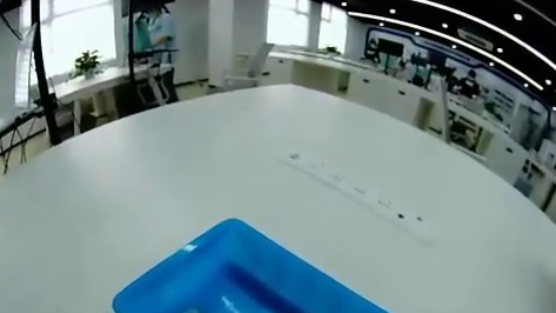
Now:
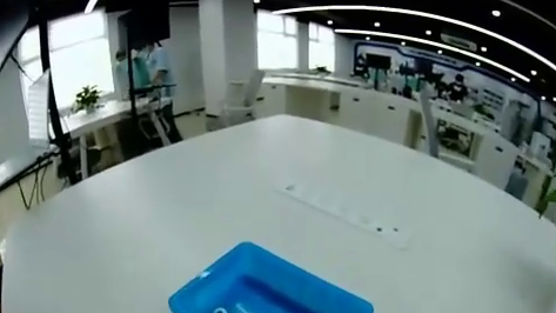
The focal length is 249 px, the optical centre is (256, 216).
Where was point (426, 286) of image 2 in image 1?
[451, 292]
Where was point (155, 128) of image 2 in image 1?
[154, 94]
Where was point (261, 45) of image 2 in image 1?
[271, 20]
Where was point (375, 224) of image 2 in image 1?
[395, 209]
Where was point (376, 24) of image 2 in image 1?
[392, 10]
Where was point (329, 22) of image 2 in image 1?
[343, 4]
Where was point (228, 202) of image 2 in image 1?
[219, 169]
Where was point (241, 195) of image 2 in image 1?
[235, 162]
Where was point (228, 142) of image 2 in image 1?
[227, 106]
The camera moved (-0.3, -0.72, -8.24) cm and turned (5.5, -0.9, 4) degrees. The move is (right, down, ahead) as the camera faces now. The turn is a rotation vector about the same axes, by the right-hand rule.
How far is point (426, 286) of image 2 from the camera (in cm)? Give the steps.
In image 1: (451, 292)
Lens distortion: too large to triangulate
Depth ≈ 28.7 cm
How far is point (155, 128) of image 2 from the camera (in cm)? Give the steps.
In image 1: (154, 94)
Lens distortion: too large to triangulate
Depth ≈ 206.2 cm
